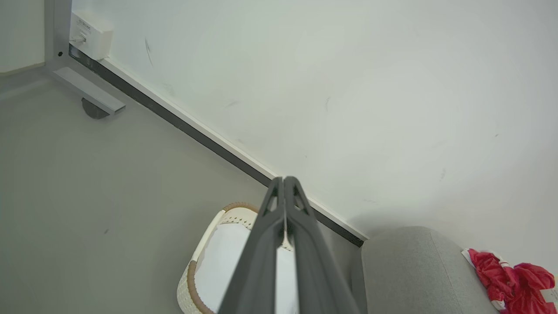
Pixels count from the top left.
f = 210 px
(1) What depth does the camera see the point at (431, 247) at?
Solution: 0.571 m
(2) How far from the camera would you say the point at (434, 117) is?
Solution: 0.559 m
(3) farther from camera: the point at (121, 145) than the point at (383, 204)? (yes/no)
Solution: no
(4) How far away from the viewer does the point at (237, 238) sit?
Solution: 0.517 m
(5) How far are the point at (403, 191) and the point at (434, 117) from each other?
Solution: 0.270 m
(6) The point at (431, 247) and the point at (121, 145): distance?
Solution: 0.889 m
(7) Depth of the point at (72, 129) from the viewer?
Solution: 0.507 m
